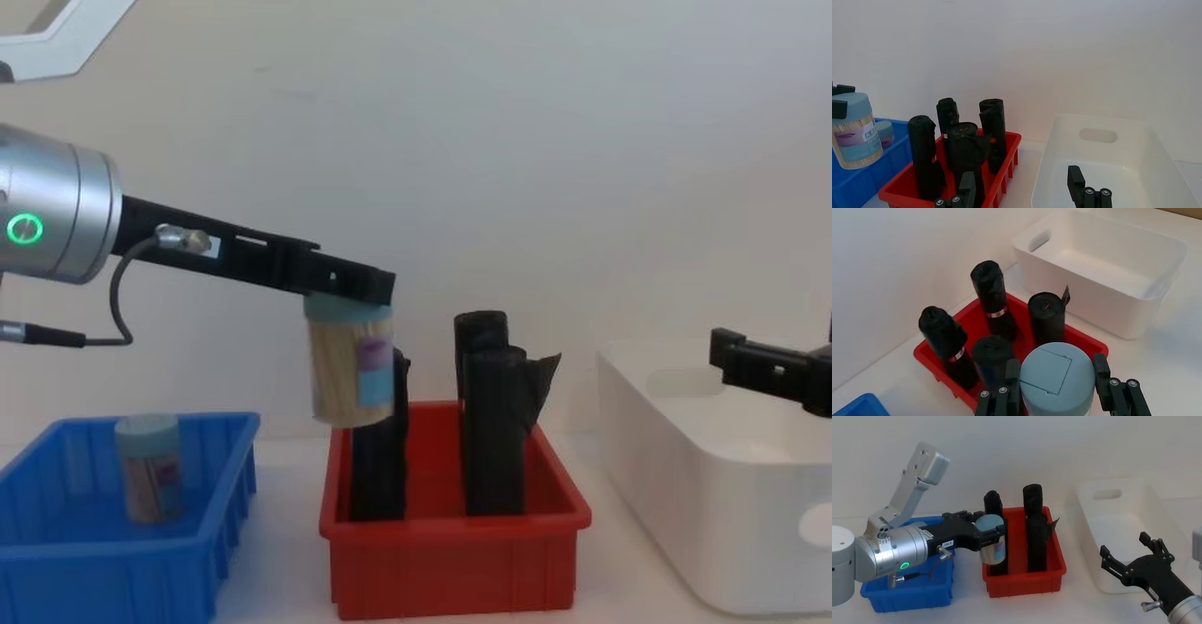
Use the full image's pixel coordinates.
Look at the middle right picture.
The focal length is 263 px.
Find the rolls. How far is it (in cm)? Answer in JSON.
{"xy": [988, 288], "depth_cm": 36.3}
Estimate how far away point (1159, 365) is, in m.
0.42
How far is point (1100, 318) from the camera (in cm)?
46.2
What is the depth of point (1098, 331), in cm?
48.0
